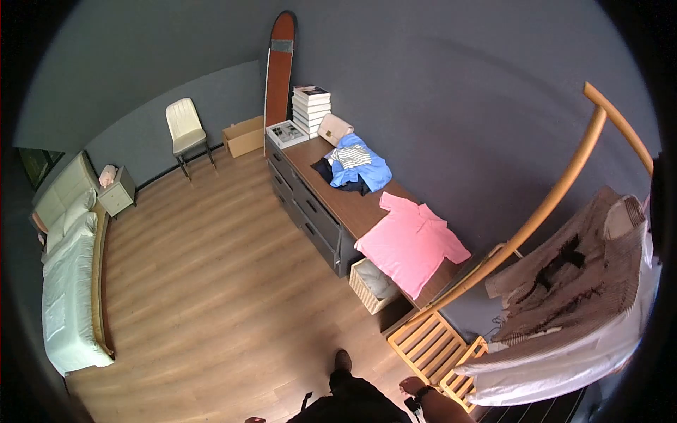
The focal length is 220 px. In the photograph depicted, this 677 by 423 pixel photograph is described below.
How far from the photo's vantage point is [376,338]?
1.16m

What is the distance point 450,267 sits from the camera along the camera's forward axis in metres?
0.79

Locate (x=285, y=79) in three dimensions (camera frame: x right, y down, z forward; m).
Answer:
(-0.386, -0.947, 1.366)

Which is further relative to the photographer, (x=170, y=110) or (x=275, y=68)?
(x=170, y=110)

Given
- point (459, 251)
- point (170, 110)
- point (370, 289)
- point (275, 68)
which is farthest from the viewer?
point (170, 110)

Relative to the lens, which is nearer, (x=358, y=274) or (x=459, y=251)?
(x=459, y=251)

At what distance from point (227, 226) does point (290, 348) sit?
43.56 inches

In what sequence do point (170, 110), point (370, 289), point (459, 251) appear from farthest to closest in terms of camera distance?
point (170, 110) → point (370, 289) → point (459, 251)

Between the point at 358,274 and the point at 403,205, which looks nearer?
the point at 403,205

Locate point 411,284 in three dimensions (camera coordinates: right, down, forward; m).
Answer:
(0.282, 0.291, 0.752)

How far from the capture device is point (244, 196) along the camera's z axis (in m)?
1.93

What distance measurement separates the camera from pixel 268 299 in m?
1.32

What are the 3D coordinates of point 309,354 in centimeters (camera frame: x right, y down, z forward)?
(-17.4, 91.1, 110.8)

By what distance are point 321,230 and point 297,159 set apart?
0.45 m

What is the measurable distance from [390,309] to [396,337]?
20.5 cm

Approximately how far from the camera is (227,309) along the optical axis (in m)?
1.23

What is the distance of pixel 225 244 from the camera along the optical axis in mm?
1596

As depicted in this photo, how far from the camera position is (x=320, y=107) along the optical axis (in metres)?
1.27

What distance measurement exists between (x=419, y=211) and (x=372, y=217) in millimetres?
235

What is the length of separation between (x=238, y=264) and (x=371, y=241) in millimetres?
1136

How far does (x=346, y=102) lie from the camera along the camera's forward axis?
46.55 inches

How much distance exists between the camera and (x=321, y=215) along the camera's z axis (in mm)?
1125

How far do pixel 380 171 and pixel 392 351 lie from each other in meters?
1.09
